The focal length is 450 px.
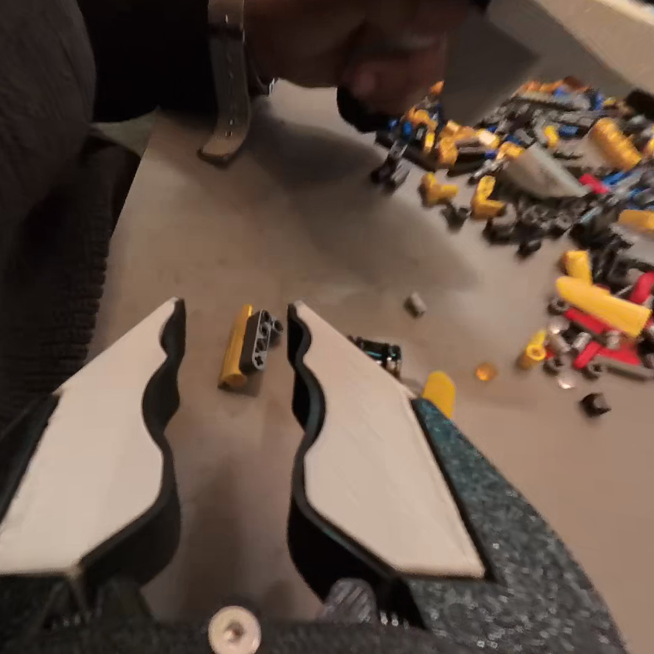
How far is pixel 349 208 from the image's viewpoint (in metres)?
0.256

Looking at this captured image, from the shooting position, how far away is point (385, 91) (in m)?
0.232

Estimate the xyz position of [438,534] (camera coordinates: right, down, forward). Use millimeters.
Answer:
(16, 31, 70)

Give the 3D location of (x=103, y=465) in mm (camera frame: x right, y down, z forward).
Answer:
(-39, 24, 71)

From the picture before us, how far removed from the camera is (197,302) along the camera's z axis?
206 millimetres

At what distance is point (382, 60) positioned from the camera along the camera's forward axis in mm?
223

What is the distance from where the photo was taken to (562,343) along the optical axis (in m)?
0.218

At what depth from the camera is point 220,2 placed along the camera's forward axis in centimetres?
24.4

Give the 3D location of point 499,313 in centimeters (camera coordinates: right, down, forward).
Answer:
(7.8, -0.6, 23.3)

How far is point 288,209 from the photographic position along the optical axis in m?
0.248

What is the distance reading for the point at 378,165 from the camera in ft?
0.919

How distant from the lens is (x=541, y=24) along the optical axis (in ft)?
0.501
